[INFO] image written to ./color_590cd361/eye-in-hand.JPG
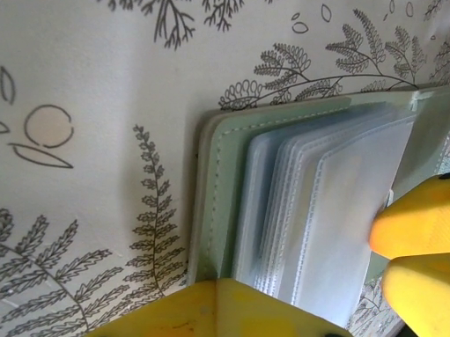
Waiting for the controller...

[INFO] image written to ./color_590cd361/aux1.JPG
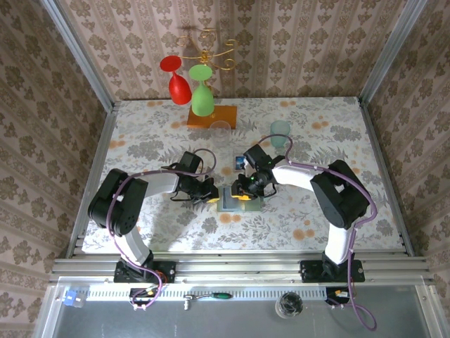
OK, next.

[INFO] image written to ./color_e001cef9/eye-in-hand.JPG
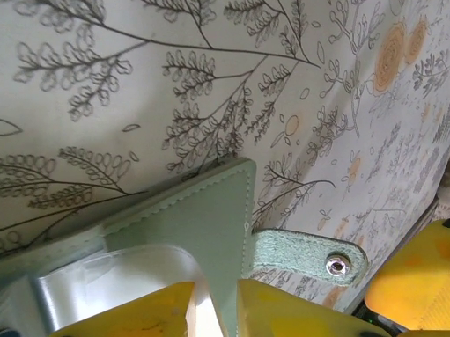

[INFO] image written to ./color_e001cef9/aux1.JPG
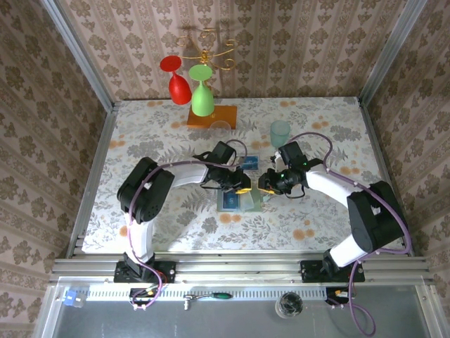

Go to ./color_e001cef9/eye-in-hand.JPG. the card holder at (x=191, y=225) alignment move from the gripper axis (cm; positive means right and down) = [-1, -1]
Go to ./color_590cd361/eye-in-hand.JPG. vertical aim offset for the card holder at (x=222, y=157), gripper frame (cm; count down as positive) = -4
